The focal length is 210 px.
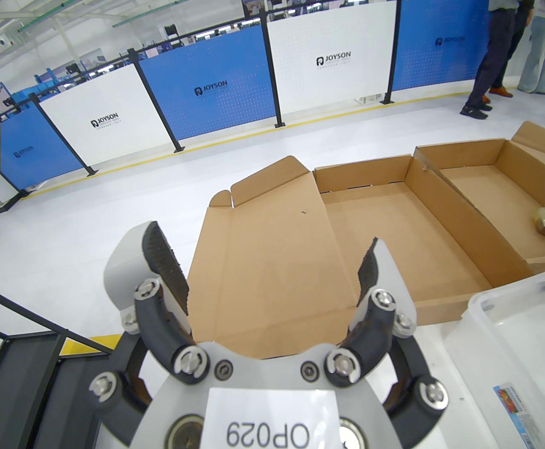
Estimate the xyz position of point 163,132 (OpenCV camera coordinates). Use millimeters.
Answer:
(-1367, -1322, 2727)

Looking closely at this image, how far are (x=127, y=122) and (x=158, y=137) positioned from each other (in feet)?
1.334

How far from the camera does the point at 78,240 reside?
177.2 cm

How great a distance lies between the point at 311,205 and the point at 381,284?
0.286 meters

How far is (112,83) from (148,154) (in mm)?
904

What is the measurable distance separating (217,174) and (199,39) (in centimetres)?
153.4

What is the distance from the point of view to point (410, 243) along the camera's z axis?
0.343 m

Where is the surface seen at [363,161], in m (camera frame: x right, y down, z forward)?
(0.225, -0.150, 0.451)

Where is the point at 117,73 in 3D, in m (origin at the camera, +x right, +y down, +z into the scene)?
(-1.679, -1.786, 2.187)

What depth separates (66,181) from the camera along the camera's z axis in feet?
9.445

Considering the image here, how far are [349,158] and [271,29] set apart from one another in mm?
1648

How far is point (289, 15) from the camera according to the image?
2002mm

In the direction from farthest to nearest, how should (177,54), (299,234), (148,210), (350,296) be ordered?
1. (177,54)
2. (148,210)
3. (299,234)
4. (350,296)

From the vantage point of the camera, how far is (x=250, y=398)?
50 mm

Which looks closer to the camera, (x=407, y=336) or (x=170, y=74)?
(x=407, y=336)

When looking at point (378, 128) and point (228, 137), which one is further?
point (228, 137)

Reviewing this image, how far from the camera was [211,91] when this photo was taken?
2452mm

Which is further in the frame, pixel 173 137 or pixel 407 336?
pixel 173 137

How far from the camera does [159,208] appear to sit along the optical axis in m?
1.867

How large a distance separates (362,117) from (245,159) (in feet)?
4.863

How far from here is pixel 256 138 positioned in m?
2.545

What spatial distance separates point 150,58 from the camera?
7.043 feet

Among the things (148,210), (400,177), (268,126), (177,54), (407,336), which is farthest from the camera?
(268,126)
